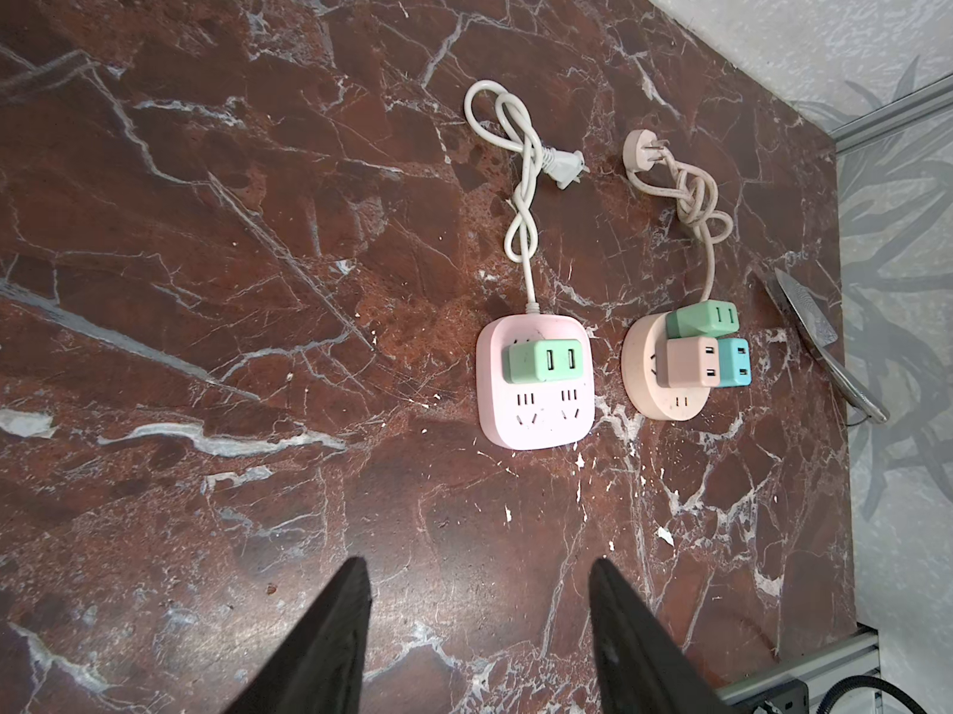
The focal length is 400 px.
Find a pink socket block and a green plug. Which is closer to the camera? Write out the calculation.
Pink socket block: at (540, 415), depth ≈ 31.1 cm
Green plug: at (544, 360), depth ≈ 26.2 cm
Depths: 26.2 < 31.1
Closer: green plug
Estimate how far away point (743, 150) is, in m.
0.528
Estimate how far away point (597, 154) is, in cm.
40.4
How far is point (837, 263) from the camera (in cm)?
62.9
